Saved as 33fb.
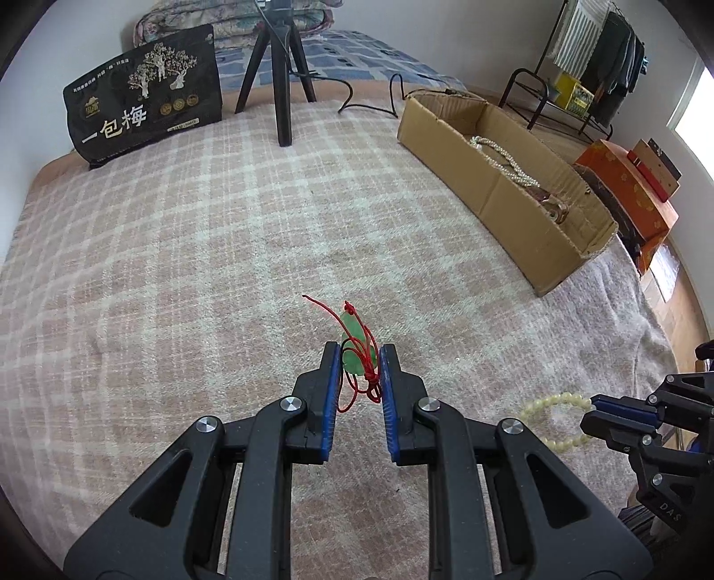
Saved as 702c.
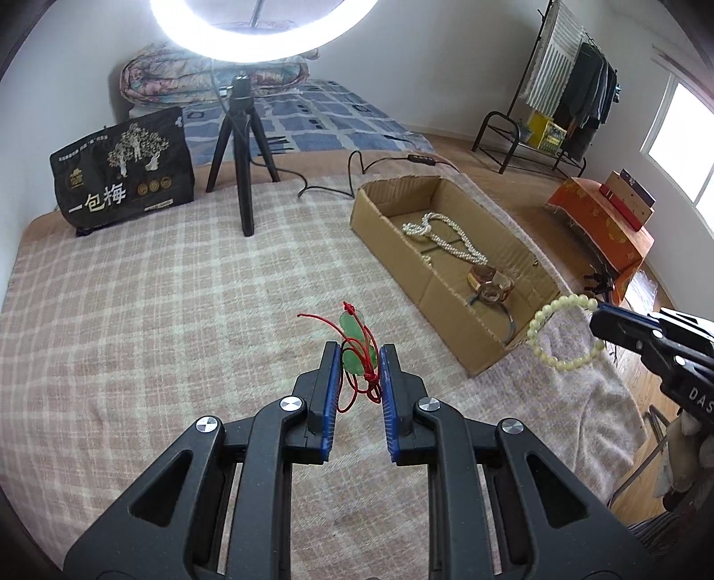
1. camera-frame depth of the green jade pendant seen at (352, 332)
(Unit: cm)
12.8
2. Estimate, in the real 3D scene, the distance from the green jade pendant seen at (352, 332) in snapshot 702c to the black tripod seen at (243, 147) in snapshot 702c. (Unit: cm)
28.4
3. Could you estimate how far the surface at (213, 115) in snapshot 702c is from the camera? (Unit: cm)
64.8
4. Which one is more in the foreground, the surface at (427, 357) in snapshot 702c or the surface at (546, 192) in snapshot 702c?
surface at (427, 357) in snapshot 702c
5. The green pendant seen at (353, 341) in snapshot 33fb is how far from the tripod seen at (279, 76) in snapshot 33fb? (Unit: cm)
30.2
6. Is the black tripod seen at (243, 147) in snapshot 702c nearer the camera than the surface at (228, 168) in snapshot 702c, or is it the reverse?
black tripod seen at (243, 147) in snapshot 702c
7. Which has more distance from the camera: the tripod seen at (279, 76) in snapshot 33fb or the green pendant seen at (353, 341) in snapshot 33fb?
tripod
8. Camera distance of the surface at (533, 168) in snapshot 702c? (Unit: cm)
196.9
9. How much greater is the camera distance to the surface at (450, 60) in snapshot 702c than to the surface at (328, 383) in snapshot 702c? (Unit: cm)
123.4
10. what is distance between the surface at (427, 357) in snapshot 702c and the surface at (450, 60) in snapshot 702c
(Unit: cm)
197.0
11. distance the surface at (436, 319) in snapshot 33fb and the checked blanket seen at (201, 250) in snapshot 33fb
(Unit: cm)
18.9
